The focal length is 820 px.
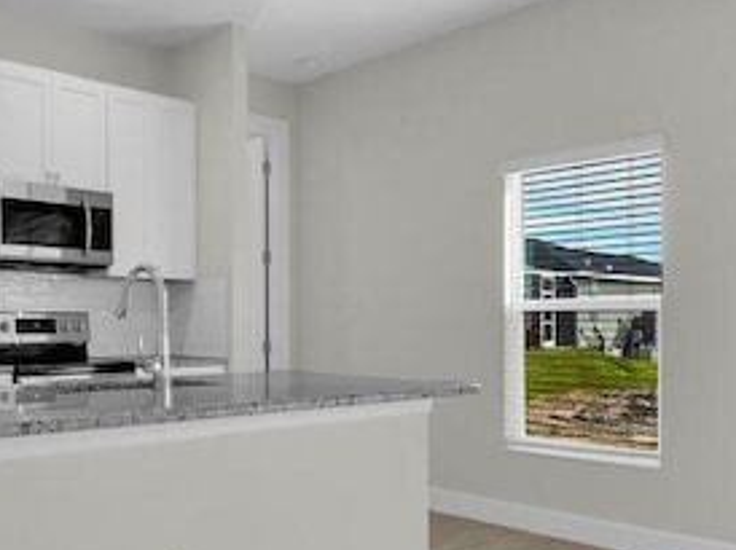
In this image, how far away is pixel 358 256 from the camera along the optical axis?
555 cm

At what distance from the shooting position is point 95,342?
181 inches

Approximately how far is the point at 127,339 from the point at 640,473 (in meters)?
2.84

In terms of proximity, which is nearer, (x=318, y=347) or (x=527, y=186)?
(x=527, y=186)

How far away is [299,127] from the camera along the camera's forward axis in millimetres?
6002

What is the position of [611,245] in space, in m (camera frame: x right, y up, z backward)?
(1.17, 0.13, -4.55)

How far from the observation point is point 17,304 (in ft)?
13.9

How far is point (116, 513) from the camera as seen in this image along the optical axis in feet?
6.34

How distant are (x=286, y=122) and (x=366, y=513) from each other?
3813 mm

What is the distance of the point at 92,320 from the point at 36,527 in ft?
9.80

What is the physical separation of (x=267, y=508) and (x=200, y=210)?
2.88 meters

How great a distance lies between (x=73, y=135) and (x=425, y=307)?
2.33 metres

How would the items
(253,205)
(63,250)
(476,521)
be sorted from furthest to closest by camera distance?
(253,205), (476,521), (63,250)

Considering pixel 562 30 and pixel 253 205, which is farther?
pixel 253 205

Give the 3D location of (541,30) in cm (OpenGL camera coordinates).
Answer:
(86, 128, -477)

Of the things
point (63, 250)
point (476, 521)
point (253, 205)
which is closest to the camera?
point (63, 250)

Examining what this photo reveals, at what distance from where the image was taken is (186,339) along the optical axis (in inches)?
196

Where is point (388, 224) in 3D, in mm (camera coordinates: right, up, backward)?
(87, 314, -5409)

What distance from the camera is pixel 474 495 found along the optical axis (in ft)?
16.1

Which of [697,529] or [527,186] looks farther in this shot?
[527,186]

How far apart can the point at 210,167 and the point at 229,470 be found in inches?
116

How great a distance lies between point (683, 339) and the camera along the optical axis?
4.23m

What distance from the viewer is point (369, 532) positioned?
2.67 metres
